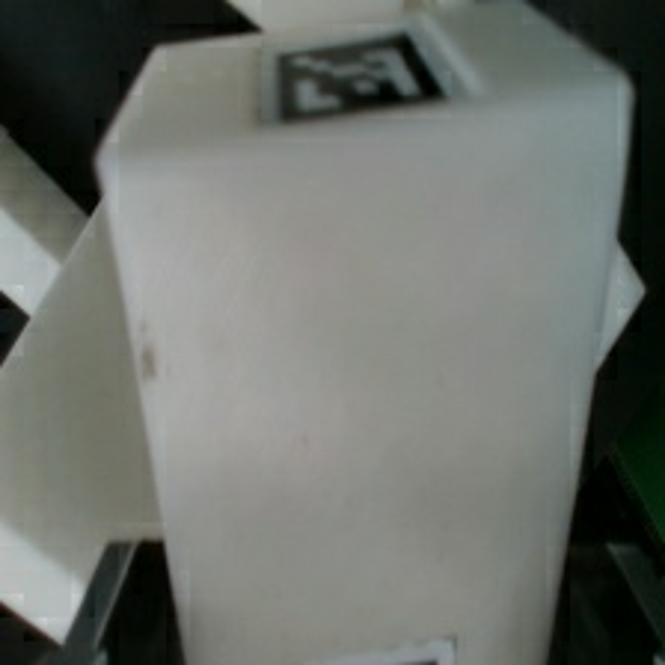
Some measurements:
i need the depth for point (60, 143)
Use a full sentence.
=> Along the camera's viewing axis, point (60, 143) is 20.4 centimetres out.
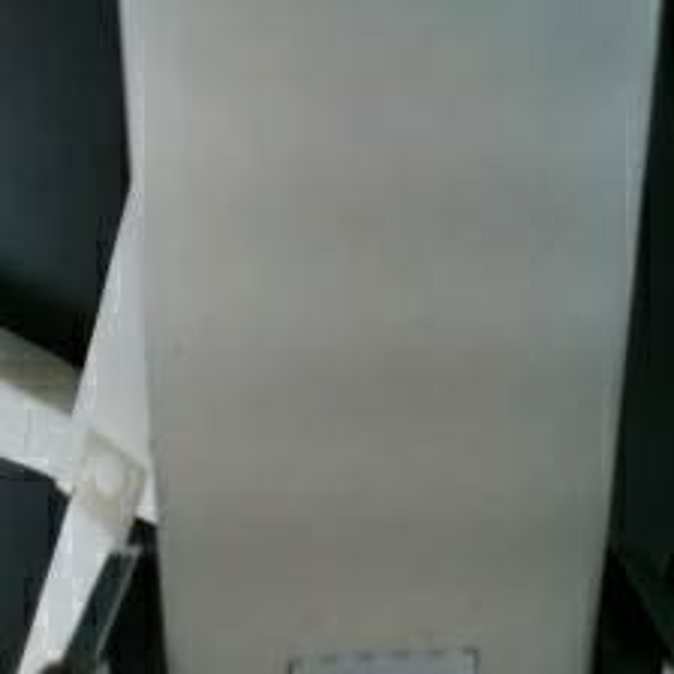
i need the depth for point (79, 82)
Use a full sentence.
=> Along the camera's viewing axis, point (79, 82) is 22.5 centimetres out.
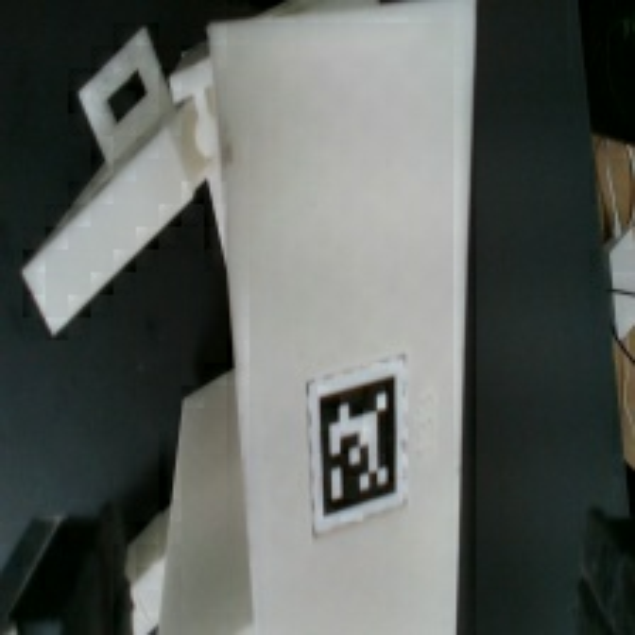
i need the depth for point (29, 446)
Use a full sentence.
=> Along the camera's viewing axis, point (29, 446) is 25.4 centimetres out.
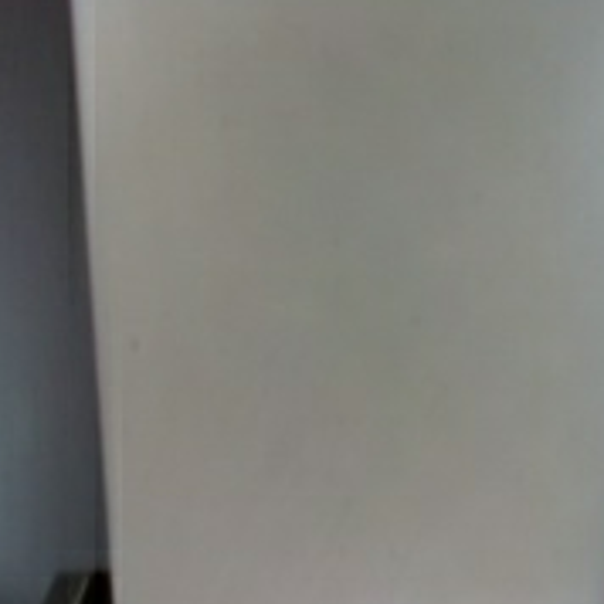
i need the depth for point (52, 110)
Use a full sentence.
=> Along the camera's viewing axis, point (52, 110) is 12.4 centimetres out.
